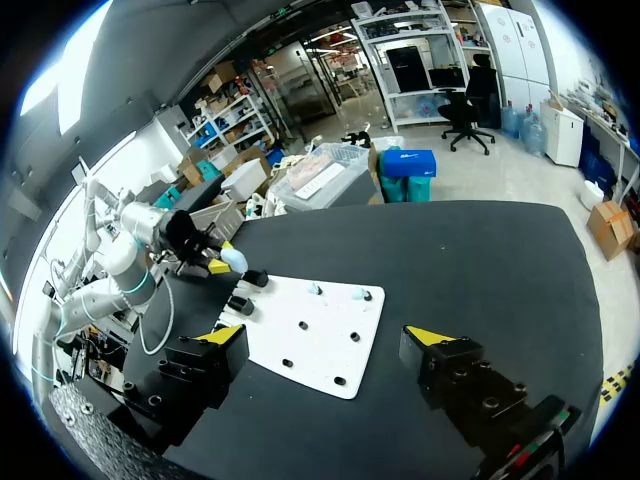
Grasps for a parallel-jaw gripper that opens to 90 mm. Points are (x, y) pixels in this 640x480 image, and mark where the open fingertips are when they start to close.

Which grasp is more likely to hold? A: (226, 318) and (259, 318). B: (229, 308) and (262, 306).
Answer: B

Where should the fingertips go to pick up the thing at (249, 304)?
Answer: [[228, 312], [258, 314]]

